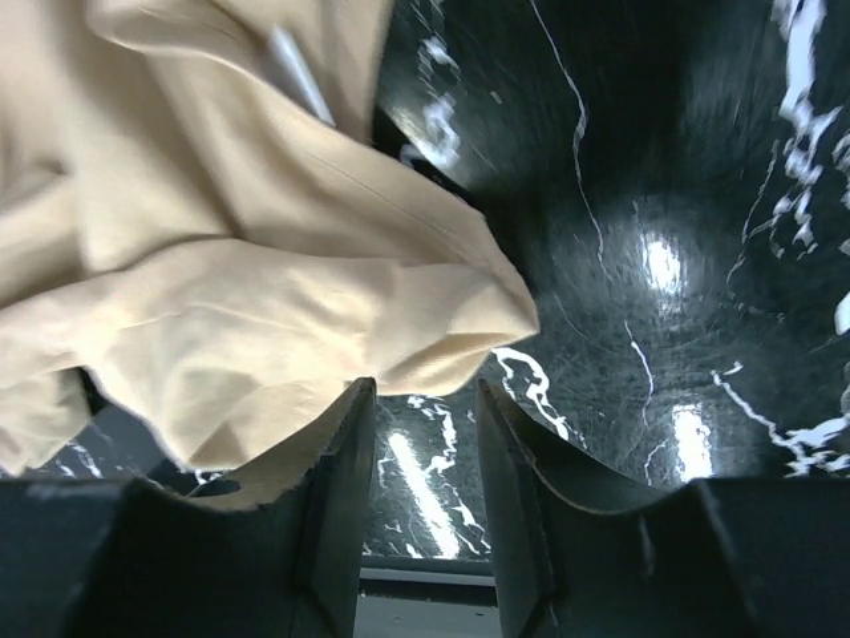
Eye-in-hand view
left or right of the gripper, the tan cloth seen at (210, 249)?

From what I can see, left.

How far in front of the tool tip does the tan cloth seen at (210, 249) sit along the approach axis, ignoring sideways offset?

Around 77 millimeters to go.

